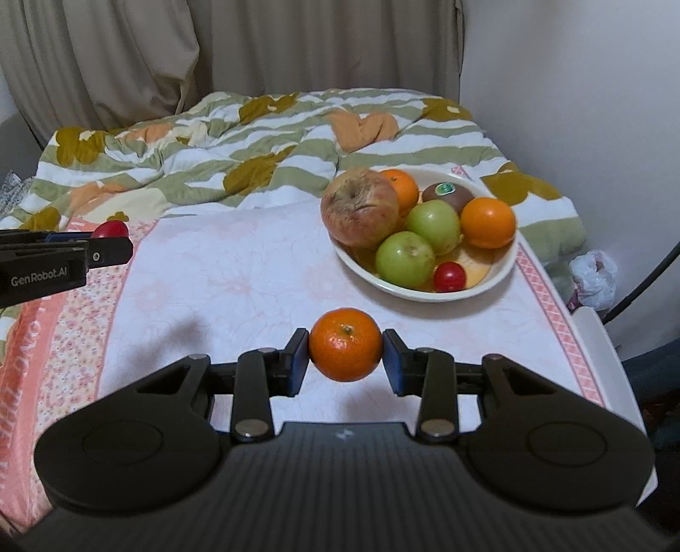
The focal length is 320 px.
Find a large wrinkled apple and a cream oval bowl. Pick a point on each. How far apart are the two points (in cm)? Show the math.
Large wrinkled apple: at (360, 204), depth ≈ 25.9 cm
Cream oval bowl: at (501, 267), depth ≈ 27.8 cm
Gap in the image plane ≈ 14.8 cm
Depth gap = 27.8 − 25.9 = 1.9 cm
Straight-line distance = √(gap in the image plane² + depth gap²) = √(14.8² + 1.9²) = 14.9 cm
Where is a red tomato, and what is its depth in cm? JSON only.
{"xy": [449, 274], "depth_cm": 27.2}
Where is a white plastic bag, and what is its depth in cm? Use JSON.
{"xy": [593, 271], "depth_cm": 61.6}
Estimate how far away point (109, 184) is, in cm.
74.9
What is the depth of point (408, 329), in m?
0.271
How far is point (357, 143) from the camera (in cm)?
83.9
